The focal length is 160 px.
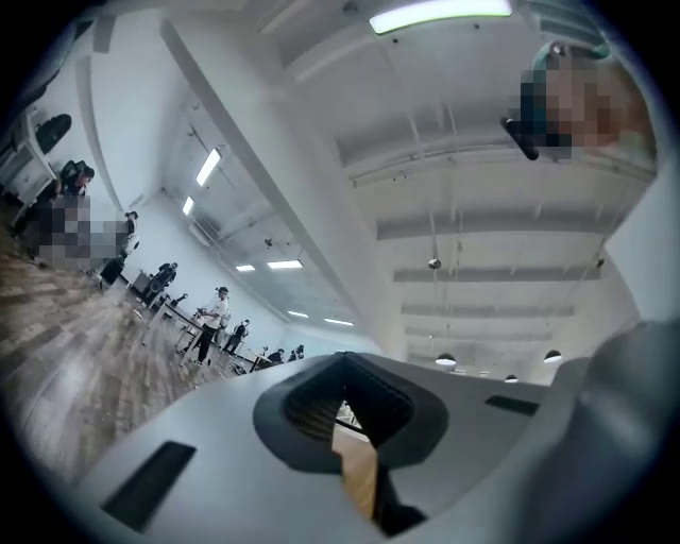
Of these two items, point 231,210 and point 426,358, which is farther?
point 426,358

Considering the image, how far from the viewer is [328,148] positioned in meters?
1.803

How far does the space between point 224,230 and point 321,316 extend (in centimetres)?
503.5

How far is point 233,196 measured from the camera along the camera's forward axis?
3392 millimetres

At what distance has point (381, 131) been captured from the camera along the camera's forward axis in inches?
64.48

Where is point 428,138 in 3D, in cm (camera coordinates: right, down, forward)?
(108.5, -163.8, 148.0)

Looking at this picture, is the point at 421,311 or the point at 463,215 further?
the point at 421,311

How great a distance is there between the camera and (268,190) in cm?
130.6

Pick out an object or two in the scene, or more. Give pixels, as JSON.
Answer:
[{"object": "narrow slit", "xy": [342, 414]}]

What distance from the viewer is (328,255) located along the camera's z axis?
1.868 meters

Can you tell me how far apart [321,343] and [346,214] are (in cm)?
554.5

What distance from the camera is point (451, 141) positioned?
1.384 meters

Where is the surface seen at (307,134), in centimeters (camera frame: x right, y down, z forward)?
(-37.2, -157.4, 148.2)

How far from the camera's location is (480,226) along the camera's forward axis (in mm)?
2082

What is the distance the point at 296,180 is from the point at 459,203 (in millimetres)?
2341

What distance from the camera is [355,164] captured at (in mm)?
1974

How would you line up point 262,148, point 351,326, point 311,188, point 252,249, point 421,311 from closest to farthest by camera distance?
1. point 262,148
2. point 311,188
3. point 421,311
4. point 252,249
5. point 351,326

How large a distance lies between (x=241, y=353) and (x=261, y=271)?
11.599 ft
